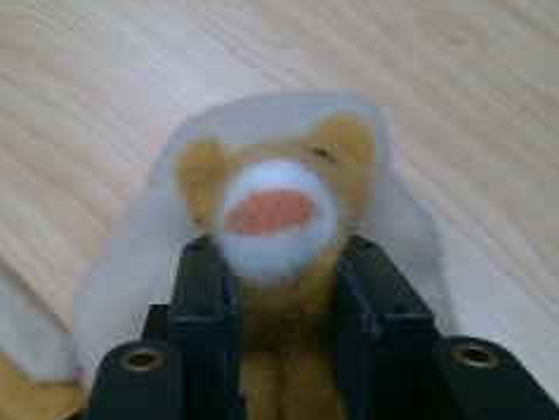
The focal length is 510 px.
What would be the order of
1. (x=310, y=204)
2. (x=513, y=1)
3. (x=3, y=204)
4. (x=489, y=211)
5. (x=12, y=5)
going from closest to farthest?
(x=310, y=204)
(x=3, y=204)
(x=489, y=211)
(x=12, y=5)
(x=513, y=1)

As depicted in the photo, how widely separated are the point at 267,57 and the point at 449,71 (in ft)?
0.29

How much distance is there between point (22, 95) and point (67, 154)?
0.04 meters

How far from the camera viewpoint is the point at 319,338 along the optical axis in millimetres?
92

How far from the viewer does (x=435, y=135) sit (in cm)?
25.0

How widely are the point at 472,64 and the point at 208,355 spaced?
24.3 centimetres

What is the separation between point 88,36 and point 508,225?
21.9cm

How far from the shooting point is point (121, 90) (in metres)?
0.24

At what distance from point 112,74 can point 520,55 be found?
0.669 ft

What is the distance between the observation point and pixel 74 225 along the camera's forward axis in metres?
0.21

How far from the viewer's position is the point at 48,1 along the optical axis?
26.1cm

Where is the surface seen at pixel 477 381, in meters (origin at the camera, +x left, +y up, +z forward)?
(-0.024, -0.021, 0.064)

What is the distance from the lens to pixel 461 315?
217 mm

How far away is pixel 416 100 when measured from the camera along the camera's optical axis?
25.7 cm

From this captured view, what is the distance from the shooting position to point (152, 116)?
0.24m

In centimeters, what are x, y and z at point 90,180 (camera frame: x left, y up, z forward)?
(8.5, 1.3, 22.4)

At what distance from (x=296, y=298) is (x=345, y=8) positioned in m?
0.23

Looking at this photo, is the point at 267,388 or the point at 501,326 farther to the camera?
the point at 501,326

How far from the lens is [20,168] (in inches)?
8.76

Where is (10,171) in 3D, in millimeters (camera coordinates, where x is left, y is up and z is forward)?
(121, 18, 222)

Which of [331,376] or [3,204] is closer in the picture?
[331,376]

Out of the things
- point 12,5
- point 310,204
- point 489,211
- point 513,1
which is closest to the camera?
point 310,204
